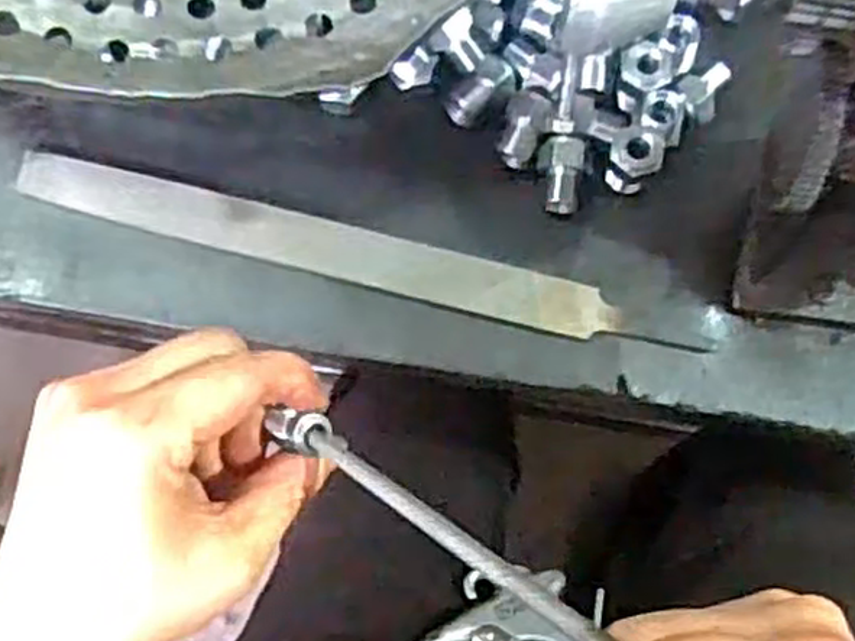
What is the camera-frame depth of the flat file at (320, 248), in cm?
43.0
